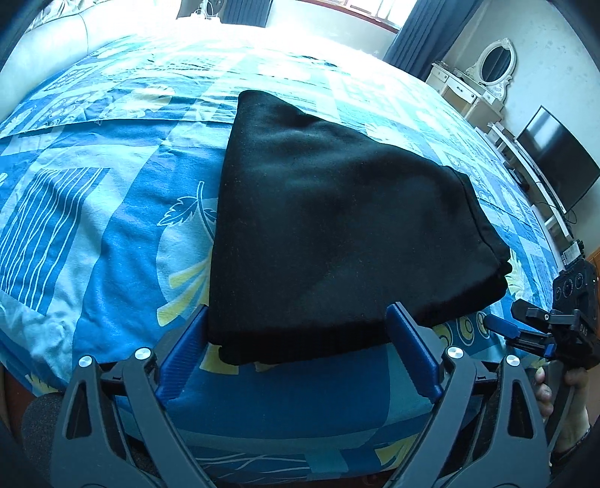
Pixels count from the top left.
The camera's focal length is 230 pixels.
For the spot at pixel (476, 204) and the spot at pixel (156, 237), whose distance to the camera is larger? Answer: the spot at pixel (476, 204)
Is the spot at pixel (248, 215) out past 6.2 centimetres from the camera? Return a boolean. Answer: true
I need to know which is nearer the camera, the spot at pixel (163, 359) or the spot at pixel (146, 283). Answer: the spot at pixel (163, 359)
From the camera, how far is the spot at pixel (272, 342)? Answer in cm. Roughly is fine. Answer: 10 centimetres
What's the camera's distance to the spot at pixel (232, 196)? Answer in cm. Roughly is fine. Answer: 13 centimetres
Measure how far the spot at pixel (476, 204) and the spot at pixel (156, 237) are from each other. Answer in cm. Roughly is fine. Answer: 33 centimetres
